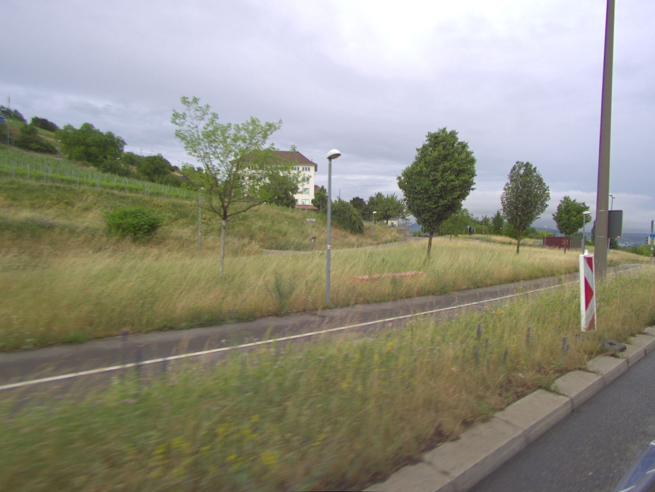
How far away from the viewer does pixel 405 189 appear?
21.5 meters

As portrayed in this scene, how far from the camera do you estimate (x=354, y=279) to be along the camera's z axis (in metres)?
13.4

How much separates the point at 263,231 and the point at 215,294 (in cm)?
2687

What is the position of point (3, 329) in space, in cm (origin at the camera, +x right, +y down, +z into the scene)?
(-540, 134, 693)

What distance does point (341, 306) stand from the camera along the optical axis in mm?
11210

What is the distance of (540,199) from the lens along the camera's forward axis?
2971 cm

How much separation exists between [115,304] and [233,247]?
1861cm

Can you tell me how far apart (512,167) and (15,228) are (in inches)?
1234

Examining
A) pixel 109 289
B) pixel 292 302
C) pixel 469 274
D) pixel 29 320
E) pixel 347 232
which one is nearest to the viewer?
pixel 29 320

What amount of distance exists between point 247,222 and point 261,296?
2858cm

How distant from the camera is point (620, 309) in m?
7.22

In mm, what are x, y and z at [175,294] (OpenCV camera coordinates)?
(-3504, 1084, 9508)

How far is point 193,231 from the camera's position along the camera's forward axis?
32.6m

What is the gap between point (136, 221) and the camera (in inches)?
928

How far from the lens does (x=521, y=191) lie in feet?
99.0

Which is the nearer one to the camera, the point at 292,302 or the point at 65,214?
the point at 292,302

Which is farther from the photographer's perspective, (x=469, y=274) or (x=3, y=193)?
(x=3, y=193)

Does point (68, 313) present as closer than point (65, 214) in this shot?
Yes

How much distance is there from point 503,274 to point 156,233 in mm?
19913

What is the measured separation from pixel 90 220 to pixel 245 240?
968 cm

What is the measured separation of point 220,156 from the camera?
13.6 m

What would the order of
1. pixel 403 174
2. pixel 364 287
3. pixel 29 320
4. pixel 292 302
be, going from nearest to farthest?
pixel 29 320
pixel 292 302
pixel 364 287
pixel 403 174

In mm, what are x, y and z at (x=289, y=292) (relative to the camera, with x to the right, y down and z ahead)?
(-909, 1074, 9876)
